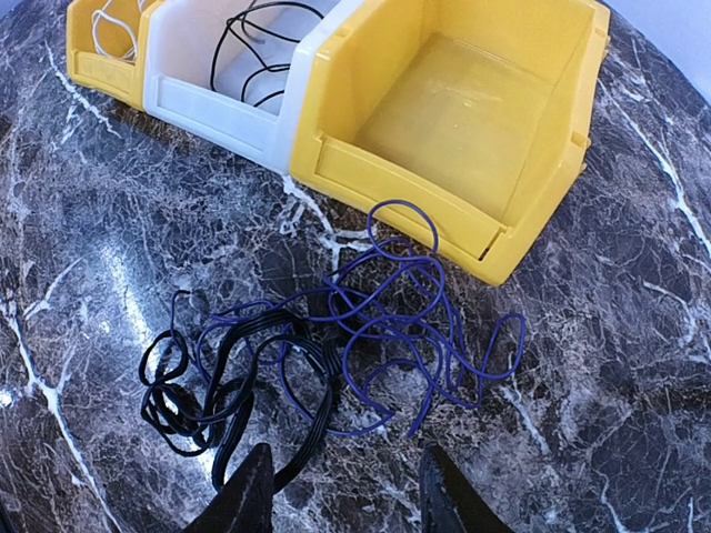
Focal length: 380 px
Before approaching the yellow bin at (450, 106), the arm must first move 7 centimetres right and 8 centimetres up.
Lining my fingers up with the white bin at (186, 30) takes a sideways move of 10 centimetres left.
The white bin at (186, 30) is at a depth of 19 centimetres.
